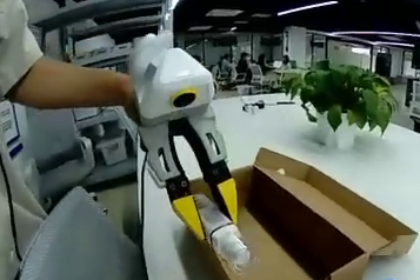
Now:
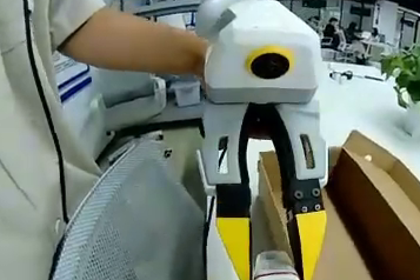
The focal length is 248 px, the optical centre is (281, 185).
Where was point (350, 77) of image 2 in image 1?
[261, 106]
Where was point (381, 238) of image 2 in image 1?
[304, 234]
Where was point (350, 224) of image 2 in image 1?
[275, 232]
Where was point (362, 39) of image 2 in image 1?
[275, 68]
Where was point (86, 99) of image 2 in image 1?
[20, 164]
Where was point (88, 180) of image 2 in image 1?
[35, 222]
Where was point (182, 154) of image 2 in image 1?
[119, 210]
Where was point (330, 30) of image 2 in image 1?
[242, 65]
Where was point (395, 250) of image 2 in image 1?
[318, 240]
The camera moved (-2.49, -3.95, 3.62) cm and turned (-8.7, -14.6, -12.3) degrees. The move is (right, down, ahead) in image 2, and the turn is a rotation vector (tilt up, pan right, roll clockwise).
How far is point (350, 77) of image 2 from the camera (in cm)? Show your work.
Match in image 1: (261, 106)
Lens distortion: too large to triangulate
Depth ≈ 123.1 cm
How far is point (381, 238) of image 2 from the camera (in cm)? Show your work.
Match in image 1: (304, 234)
Lens distortion: too large to triangulate
Depth ≈ 32.9 cm
